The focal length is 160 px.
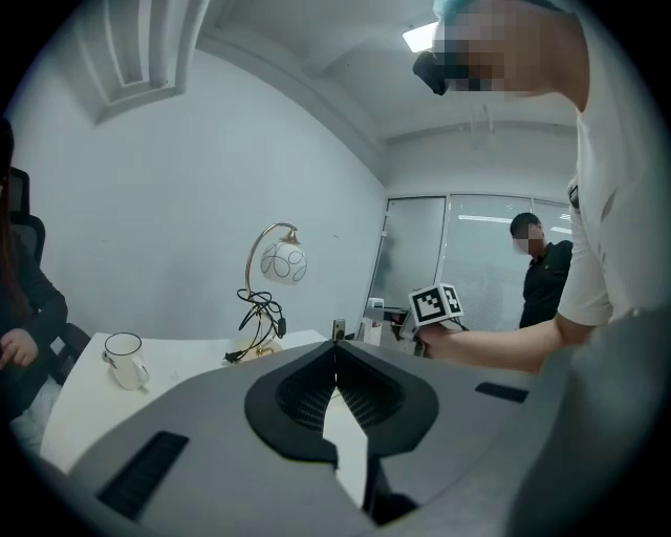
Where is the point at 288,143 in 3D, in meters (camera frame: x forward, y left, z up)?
(1.158, 0.398, 1.082)

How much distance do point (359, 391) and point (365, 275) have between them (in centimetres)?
223.1

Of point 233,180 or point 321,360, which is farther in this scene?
point 233,180

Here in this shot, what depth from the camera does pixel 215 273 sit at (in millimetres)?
972

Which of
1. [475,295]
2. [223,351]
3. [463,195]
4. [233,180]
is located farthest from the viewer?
[463,195]

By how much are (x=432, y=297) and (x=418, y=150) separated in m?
2.918

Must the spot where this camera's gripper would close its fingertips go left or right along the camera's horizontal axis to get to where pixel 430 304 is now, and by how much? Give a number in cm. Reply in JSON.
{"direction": "right", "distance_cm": 16.2}

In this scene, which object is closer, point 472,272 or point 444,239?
point 472,272

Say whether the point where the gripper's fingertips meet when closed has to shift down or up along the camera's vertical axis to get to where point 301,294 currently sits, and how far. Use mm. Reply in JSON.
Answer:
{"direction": "down", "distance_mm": 227}

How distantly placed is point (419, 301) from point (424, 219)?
6.988 feet

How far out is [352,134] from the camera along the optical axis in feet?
6.236

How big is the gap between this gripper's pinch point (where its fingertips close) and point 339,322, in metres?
0.337

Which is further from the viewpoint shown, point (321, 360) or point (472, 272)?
point (472, 272)

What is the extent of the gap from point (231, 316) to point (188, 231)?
0.699m

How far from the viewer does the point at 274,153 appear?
1.096 meters

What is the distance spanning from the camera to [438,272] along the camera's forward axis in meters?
1.739

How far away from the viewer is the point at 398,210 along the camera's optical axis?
2.243 meters

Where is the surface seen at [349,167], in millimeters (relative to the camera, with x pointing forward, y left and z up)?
(1724, -187, 1195)

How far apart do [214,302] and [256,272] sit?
39.5 centimetres

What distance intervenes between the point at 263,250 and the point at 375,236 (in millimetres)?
1650

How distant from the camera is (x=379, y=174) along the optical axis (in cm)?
240.2

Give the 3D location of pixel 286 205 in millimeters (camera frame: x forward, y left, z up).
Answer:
(1278, 406, 525)

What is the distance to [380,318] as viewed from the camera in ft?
1.118

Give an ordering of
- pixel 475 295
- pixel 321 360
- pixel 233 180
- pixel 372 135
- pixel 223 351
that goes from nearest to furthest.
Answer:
pixel 321 360, pixel 223 351, pixel 233 180, pixel 475 295, pixel 372 135

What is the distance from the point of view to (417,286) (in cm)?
190.7

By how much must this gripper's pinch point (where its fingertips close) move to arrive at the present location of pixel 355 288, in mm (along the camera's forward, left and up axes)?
(2050, -293, -264)

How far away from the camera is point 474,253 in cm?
148.6
